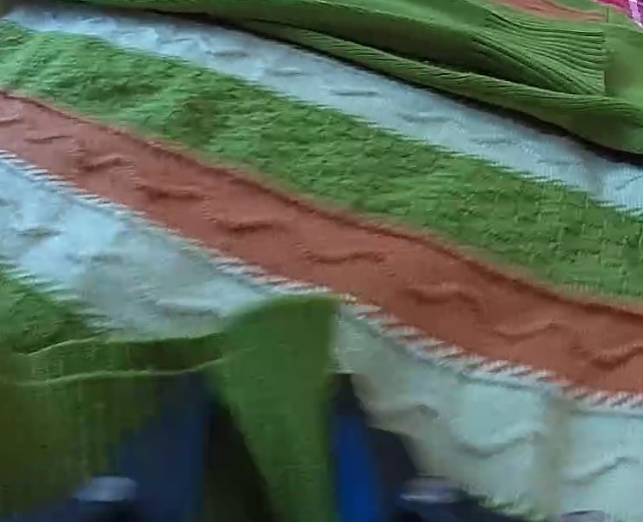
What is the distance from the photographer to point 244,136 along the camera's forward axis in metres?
0.184

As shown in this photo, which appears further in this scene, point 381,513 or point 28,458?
point 28,458

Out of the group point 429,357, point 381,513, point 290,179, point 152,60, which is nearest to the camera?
point 381,513

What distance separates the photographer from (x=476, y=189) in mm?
175

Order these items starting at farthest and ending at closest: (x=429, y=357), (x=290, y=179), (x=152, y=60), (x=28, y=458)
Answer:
(x=152, y=60) → (x=290, y=179) → (x=429, y=357) → (x=28, y=458)

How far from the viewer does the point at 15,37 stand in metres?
0.240

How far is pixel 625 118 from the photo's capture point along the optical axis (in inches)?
7.25

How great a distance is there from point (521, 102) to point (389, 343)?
0.406 feet

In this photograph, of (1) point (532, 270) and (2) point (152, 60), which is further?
(2) point (152, 60)

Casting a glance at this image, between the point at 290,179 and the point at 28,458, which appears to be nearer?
the point at 28,458

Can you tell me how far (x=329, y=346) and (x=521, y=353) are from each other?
0.182 feet

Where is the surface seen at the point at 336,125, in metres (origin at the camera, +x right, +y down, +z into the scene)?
(0.006, -0.050, 0.194)

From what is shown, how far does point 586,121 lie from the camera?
7.62 inches

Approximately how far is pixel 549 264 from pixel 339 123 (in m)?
0.092

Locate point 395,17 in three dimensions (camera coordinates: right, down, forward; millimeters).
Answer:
(34, -106, 215)

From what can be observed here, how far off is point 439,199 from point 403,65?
76mm

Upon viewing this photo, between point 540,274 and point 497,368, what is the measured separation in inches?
1.46

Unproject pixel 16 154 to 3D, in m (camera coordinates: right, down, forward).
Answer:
(-0.115, -0.041, 0.175)

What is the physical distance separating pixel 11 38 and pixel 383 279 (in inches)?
9.67

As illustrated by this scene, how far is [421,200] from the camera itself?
16.9 centimetres

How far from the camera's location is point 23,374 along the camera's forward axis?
0.390 feet

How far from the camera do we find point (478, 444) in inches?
4.77

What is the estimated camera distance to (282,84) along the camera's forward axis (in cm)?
20.8
